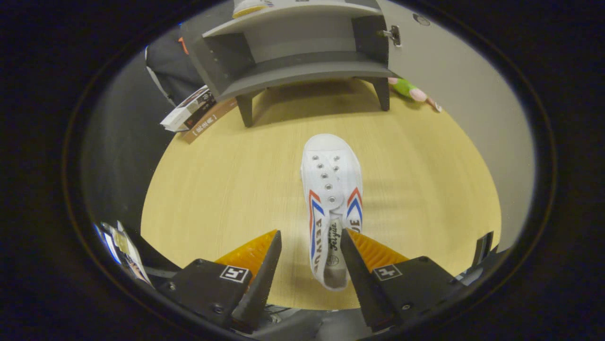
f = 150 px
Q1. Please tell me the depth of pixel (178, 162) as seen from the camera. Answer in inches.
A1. about 13.4 inches

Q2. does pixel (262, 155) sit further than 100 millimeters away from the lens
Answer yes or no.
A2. yes

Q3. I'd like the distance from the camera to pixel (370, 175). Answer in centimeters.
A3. about 22.7 centimeters

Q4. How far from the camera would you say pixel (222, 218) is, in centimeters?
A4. about 21.5 centimeters

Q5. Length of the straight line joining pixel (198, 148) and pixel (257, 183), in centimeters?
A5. about 27.3 centimeters

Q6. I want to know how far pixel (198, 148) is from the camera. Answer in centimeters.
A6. about 35.2 centimeters

